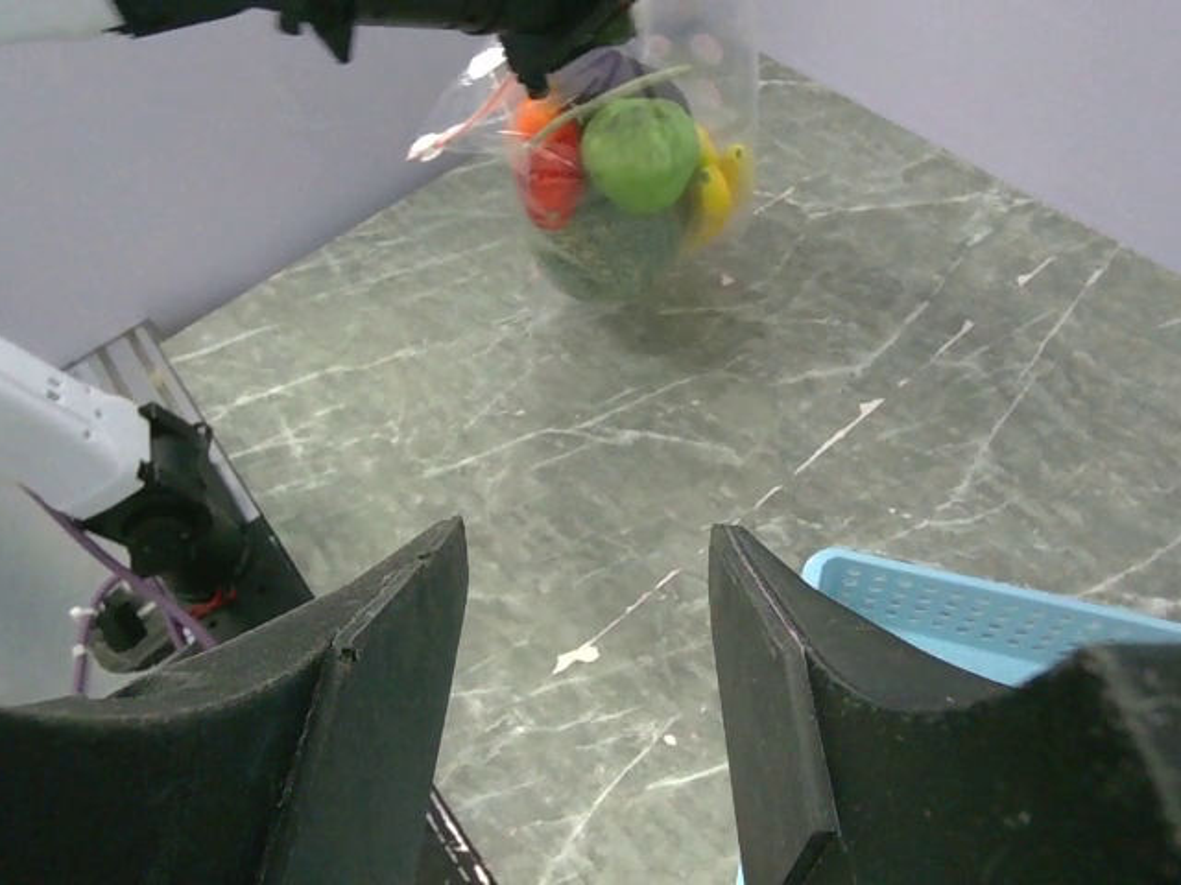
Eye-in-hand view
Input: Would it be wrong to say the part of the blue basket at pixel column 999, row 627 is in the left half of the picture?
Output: yes
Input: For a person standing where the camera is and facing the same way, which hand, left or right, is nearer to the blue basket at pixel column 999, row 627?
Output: right
